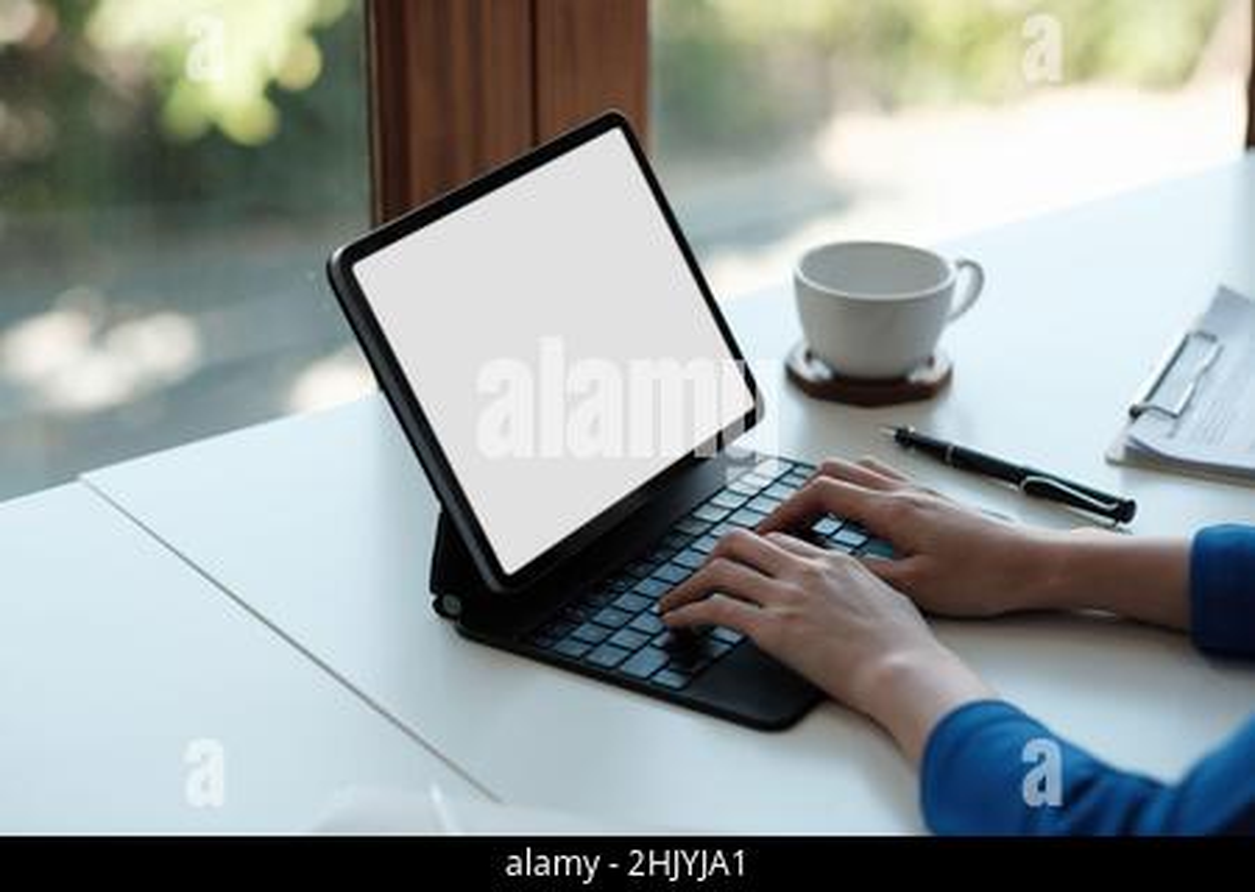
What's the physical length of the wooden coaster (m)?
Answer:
0.1
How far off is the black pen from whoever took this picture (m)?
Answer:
1.6
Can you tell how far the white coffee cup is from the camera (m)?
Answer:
1.6
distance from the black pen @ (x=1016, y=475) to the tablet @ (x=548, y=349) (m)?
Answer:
0.3
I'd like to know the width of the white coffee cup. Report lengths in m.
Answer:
0.1
